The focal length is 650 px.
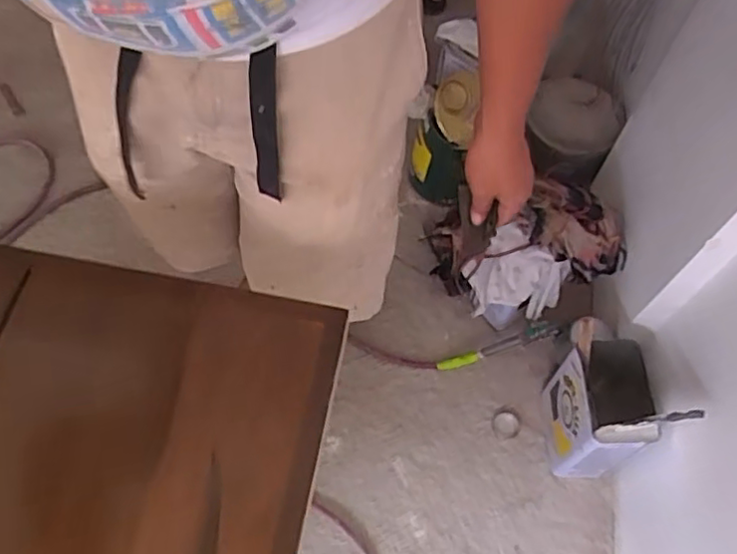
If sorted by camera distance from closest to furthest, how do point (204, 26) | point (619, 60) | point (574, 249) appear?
point (204, 26), point (574, 249), point (619, 60)

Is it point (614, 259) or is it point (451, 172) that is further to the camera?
point (451, 172)

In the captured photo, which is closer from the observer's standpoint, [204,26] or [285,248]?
[204,26]

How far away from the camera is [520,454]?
47.85 inches

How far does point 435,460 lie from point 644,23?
0.93m

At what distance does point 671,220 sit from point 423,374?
548mm

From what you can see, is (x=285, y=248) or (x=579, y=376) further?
(x=579, y=376)

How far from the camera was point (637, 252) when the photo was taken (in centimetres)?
113.2

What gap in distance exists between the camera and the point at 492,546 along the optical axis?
1.14m

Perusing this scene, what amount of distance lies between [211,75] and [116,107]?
0.418 ft

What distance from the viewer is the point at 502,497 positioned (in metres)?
1.18

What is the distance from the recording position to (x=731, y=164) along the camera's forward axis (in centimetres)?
83.7

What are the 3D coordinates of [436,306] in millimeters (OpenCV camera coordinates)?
(142, 61, 1359)

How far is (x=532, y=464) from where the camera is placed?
1204 mm

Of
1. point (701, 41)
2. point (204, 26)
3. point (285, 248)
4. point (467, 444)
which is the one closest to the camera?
point (204, 26)

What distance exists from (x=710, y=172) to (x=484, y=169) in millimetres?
411

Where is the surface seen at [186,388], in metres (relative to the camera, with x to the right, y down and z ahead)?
(-0.162, 0.099, 0.583)

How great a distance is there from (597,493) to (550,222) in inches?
19.85

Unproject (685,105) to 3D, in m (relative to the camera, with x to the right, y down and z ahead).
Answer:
(0.486, -0.263, 1.000)

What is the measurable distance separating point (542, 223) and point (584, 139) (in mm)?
375

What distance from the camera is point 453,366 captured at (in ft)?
4.21

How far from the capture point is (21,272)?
64.4cm

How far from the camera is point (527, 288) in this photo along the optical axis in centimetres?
115.8
